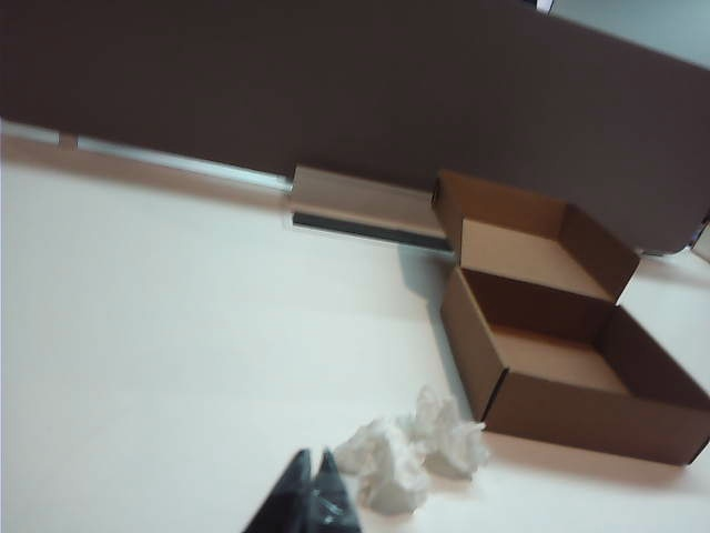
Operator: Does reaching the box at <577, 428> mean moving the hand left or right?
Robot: right
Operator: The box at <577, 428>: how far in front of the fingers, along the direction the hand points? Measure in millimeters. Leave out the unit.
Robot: 243
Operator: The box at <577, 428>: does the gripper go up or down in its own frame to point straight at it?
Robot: down
